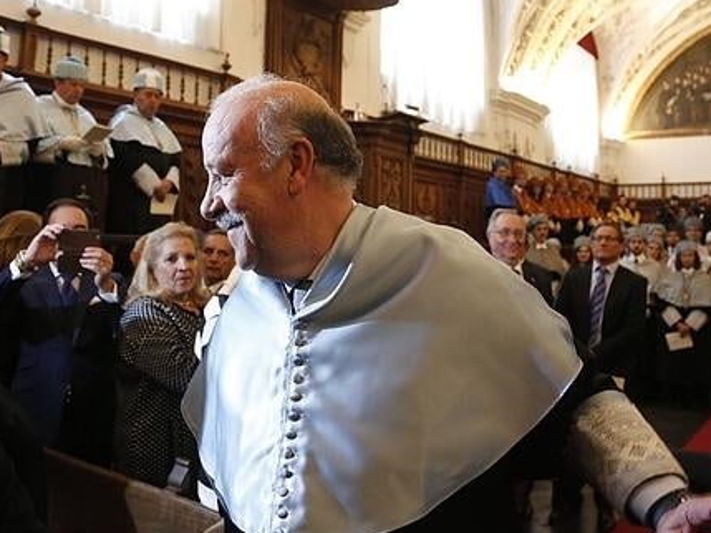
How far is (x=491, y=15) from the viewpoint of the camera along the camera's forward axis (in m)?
15.0

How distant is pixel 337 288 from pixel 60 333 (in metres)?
2.25

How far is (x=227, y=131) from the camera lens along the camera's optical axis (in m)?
1.40

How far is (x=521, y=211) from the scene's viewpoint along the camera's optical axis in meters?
12.7

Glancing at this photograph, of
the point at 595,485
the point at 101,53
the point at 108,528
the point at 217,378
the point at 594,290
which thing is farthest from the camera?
the point at 101,53

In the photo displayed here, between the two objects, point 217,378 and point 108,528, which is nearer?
point 217,378

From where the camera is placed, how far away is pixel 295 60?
10224 mm

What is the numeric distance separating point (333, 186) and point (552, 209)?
46.2ft

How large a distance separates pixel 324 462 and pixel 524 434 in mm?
335

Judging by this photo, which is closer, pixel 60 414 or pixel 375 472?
pixel 375 472

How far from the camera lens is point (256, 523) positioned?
1.41 metres

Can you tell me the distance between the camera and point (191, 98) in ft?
28.5

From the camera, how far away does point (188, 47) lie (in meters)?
8.88

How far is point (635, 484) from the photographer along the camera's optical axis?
3.82 ft

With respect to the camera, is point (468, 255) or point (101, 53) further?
point (101, 53)

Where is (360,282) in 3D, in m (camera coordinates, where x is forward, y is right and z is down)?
(1.37, 0.01, 0.03)

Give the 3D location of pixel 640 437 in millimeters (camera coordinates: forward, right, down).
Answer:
(1196, 423, 254)

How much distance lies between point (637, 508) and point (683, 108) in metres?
21.6

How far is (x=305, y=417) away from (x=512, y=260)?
3.82m

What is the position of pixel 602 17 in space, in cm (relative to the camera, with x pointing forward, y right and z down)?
(1775, 545, -551)

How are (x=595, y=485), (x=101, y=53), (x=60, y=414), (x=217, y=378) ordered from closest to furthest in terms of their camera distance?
(x=595, y=485) < (x=217, y=378) < (x=60, y=414) < (x=101, y=53)

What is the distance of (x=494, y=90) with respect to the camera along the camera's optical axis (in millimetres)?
15178

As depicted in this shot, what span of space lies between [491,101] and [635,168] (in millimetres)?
7802
